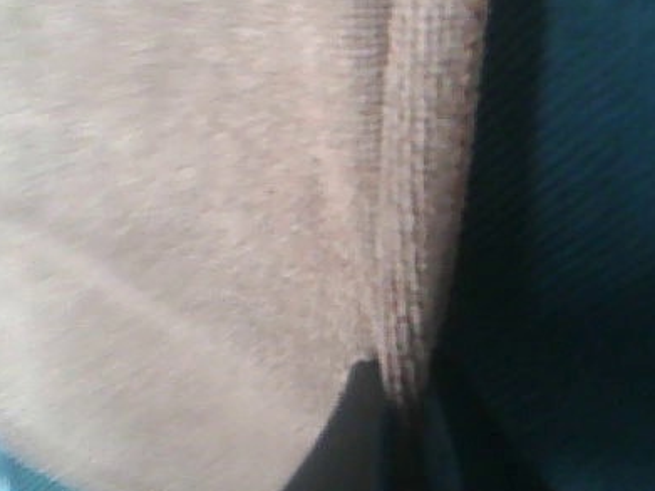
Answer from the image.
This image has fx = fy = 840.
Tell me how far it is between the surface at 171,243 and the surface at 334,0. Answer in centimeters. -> Roughly 5.1 centimeters.
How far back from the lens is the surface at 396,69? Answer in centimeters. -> About 10.2 centimeters from the camera.
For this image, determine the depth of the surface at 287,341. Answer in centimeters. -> Its depth is about 13.1 centimeters.
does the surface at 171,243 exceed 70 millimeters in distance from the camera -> Yep.
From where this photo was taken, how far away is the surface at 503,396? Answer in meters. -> Its depth is about 0.114 meters.
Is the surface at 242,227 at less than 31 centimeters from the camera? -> Yep.
